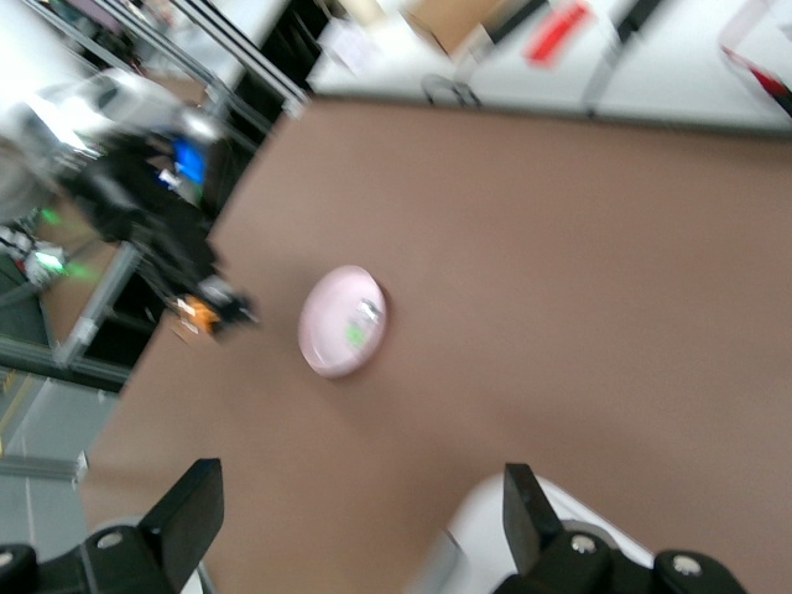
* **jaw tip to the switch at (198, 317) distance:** 33.4 cm
